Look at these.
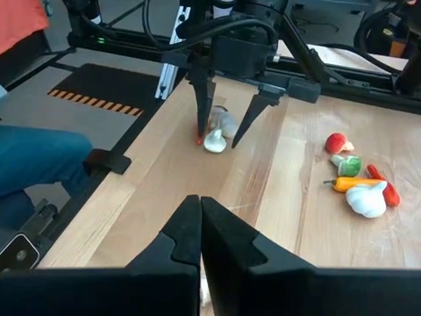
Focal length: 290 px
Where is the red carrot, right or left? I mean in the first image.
right
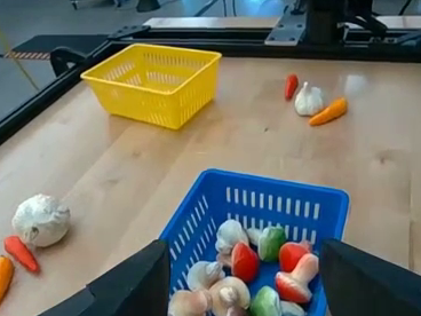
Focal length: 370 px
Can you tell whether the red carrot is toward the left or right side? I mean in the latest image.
left
